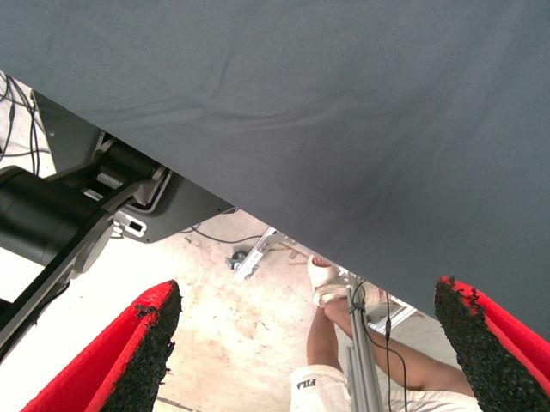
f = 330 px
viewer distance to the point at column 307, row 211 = 30 cm
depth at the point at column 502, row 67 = 24 cm
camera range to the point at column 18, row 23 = 24 cm
